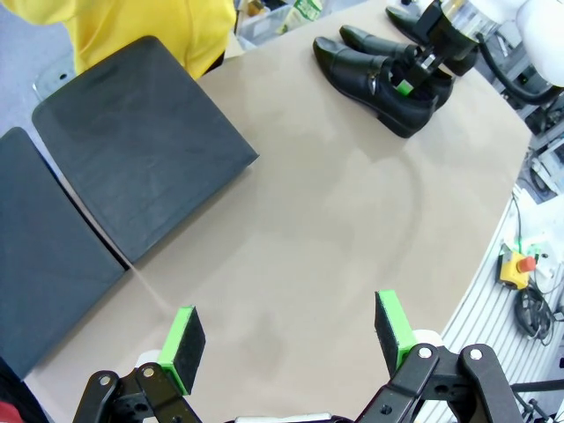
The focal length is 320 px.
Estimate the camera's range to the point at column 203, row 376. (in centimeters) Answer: Its depth is about 36.9 cm.
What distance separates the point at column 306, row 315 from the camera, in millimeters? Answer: 425 mm or so.
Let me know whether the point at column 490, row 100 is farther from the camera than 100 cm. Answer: no
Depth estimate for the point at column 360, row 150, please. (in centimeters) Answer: Roughly 53.9 cm.
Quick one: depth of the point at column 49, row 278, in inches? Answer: The point at column 49, row 278 sits about 11.8 in away.
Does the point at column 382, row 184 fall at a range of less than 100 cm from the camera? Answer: yes
